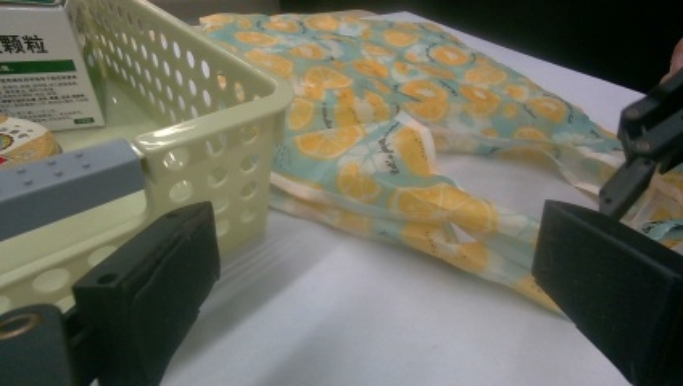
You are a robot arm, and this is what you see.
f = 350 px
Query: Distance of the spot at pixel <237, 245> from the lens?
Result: 18 cm
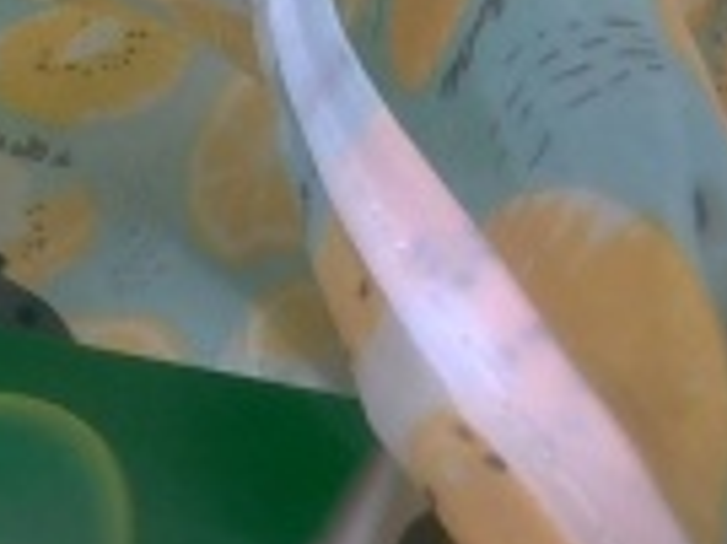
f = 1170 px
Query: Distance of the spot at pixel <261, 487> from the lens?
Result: 10 cm
